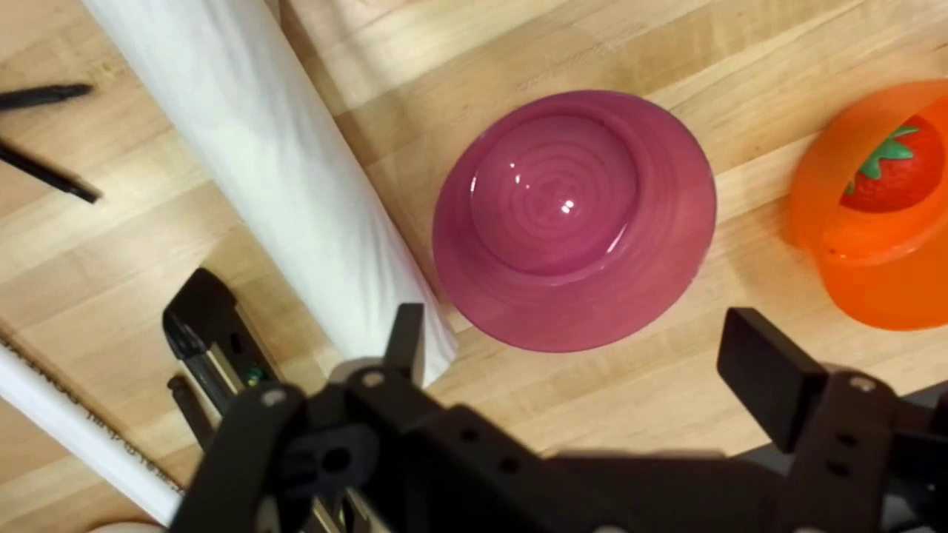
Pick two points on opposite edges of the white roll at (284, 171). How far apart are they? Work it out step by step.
Physical size ≈ 5.2 cm
Edges: (234, 208), (340, 132)
Size in the image = sqrt((340 - 234)^2 + (208 - 132)^2) = 130 px
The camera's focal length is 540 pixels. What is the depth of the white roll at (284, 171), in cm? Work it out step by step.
Distance from the camera = focal length * physical size / size in the image = 540 * 5.2 / 130 = 21.6 cm
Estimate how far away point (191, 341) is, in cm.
24.4
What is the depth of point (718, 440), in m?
0.353
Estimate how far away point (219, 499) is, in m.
0.081
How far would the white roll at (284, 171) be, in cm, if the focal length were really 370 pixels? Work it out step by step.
Distance from the camera = focal length * physical size / size in the image = 370 * 5.2 / 130 = 14.8 cm
